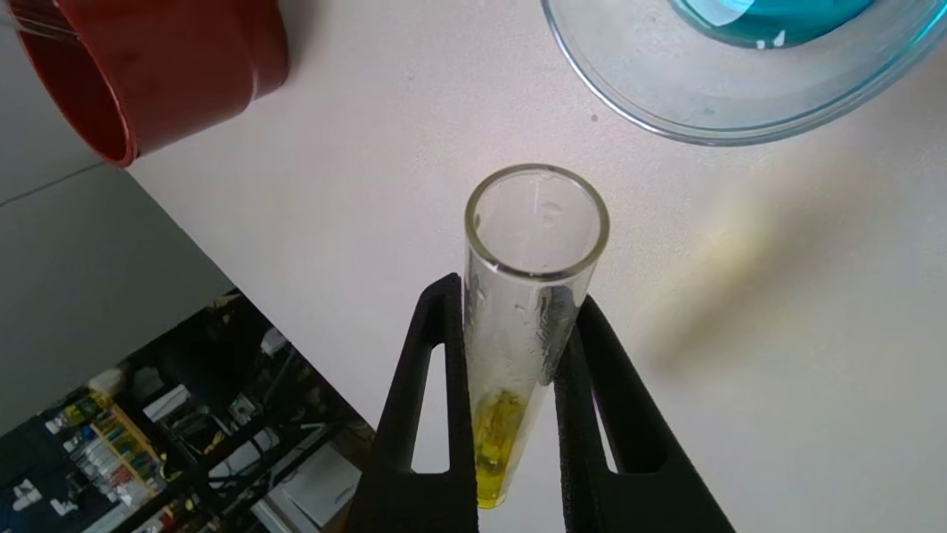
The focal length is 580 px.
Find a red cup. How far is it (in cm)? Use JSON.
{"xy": [175, 61], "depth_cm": 23.7}
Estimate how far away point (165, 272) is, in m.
0.782
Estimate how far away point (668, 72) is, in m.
0.171
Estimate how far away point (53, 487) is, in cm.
319.8
